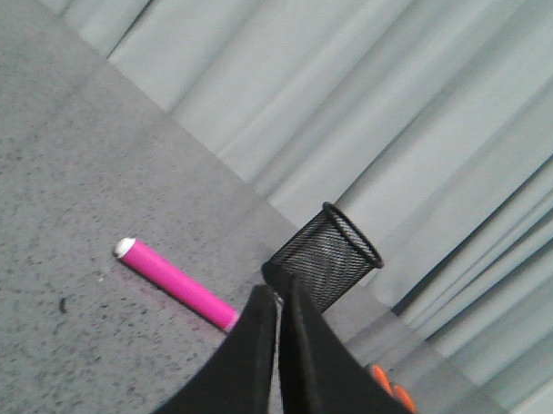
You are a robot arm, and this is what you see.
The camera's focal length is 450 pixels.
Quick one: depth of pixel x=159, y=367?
25.2 cm
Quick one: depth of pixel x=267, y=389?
7.1 cm
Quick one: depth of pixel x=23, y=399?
18.0 cm
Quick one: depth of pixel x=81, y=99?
43.1 cm
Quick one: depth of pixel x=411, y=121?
69.8 cm
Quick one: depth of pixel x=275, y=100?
61.9 cm
